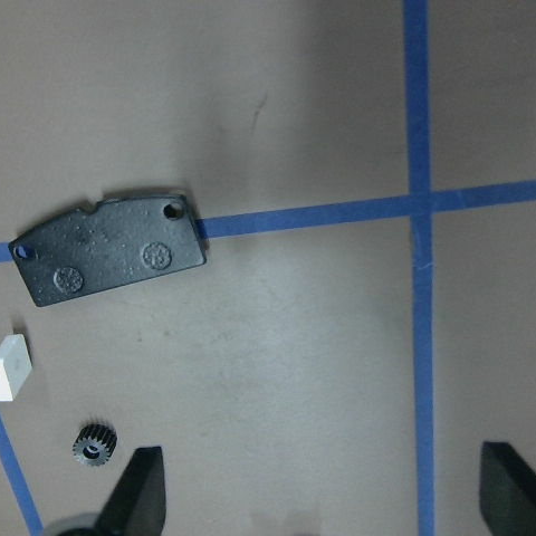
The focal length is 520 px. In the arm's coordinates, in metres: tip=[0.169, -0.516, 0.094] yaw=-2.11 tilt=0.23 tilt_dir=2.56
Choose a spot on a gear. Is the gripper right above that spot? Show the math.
Gear: pixel (93, 447)
Going straight down, the gripper lands at: (306, 310)
Gap right in the picture ≈ -0.120 m
Gap up in the picture ≈ -0.080 m
Picture right, in the arm's axes = (cos(yaw), sin(yaw)) = (cos(-2.11), sin(-2.11)) = (-0.513, -0.858)
Picture up, in the arm's axes = (-sin(yaw), cos(yaw)) = (0.858, -0.513)
Move = gap right · picture right + gap up · picture up = -0.120 · (-0.513, -0.858) + (-0.080) · (0.858, -0.513) = (-0.007, 0.144) m
Target = tip + move = (0.169, -0.516) + (-0.007, 0.144) = (0.162, -0.372) m
Length of the move = √((-0.007)² + 0.144²) = 0.144 m
Lined up (within 0.02 m)? 0.144 ≥ 0.02, so no
